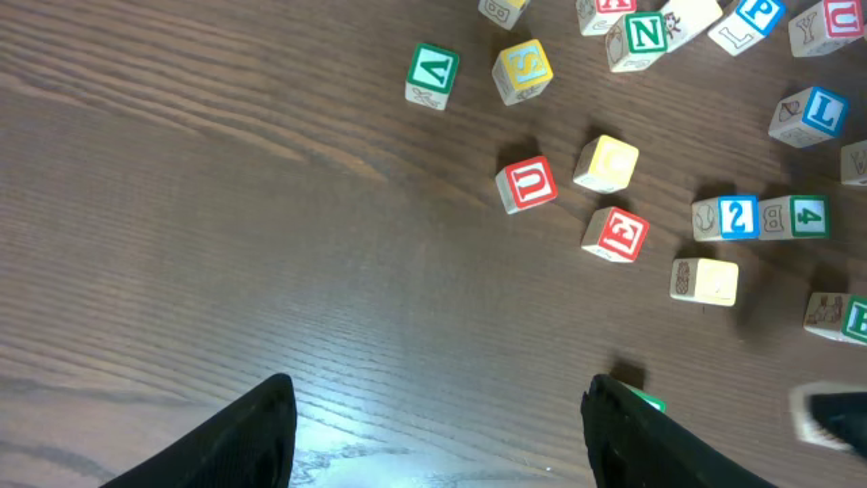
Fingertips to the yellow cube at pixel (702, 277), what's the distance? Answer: 0.278 m
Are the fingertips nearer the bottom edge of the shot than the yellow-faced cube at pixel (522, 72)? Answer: Yes
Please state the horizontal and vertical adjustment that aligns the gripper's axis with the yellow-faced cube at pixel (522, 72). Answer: Right: 0.058 m, up: 0.046 m
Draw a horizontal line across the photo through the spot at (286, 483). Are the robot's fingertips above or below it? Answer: Above
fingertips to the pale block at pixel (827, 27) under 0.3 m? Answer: No
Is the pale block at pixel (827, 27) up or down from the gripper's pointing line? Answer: Up
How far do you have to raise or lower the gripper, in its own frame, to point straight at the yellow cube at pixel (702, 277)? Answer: Down: 0.081 m
